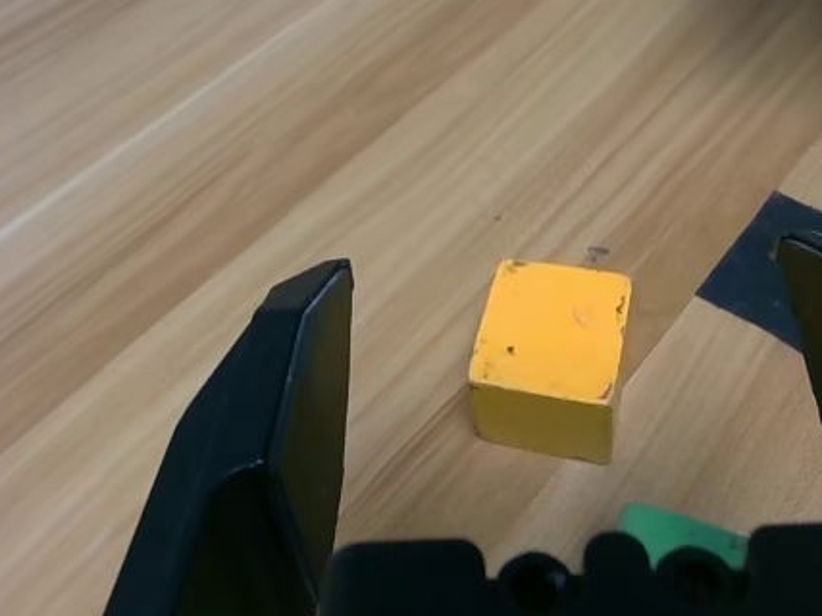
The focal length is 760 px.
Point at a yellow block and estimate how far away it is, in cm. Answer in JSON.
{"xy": [543, 370], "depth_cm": 18.9}
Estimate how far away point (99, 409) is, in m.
0.23
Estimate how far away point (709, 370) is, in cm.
22.6
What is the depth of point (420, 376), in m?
0.23
